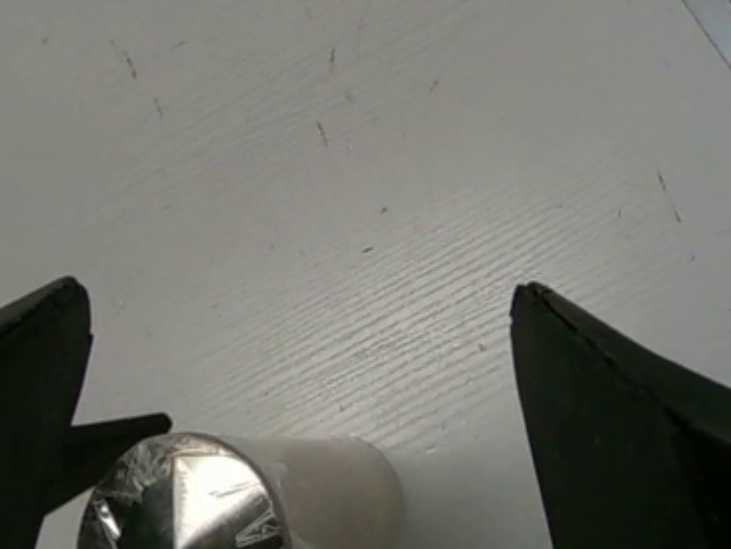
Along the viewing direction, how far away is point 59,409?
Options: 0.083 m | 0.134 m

0.134 m

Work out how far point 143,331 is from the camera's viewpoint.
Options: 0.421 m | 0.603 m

0.421 m

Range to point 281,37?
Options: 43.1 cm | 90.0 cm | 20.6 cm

43.1 cm

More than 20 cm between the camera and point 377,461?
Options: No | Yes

Yes

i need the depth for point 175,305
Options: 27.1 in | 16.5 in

16.5 in

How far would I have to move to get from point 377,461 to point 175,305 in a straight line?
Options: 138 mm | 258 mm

138 mm

